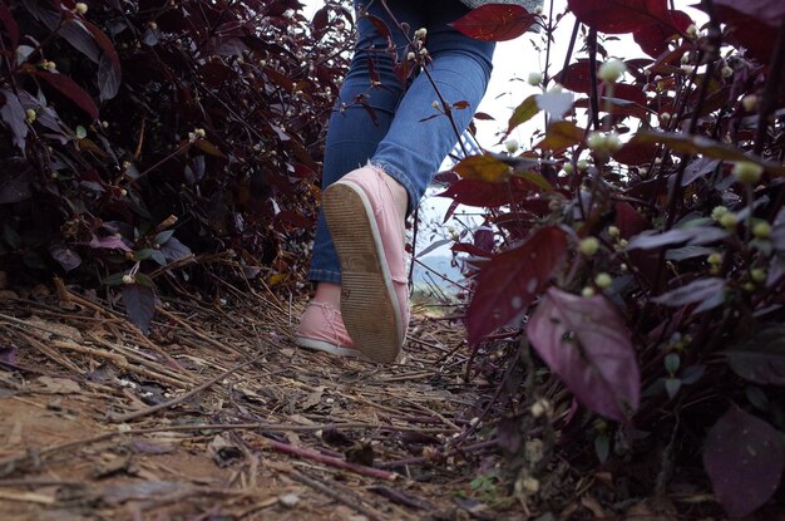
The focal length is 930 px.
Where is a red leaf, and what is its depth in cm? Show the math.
Position in the image: (588, 350)
Edges: (546, 294), (632, 411)
Size in pixels = sqrt((632 - 546)**2 + (411 - 294)**2) = 145 px
True size ~ 9.7 cm
Distance from the camera = focal length * true size / size in pixels = 930 * 9.7 / 145 = 62.2 cm
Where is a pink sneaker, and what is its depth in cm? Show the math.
Position in the image: (370, 261)
Edges: (355, 171), (385, 362)
Size in pixels = sqrt((385 - 355)**2 + (362 - 171)**2) = 193 px
True size ~ 21.6 cm
Distance from the camera = focal length * true size / size in pixels = 930 * 21.6 / 193 = 104.1 cm
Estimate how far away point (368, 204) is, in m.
1.003
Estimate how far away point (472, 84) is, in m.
1.134
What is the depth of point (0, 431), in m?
0.701
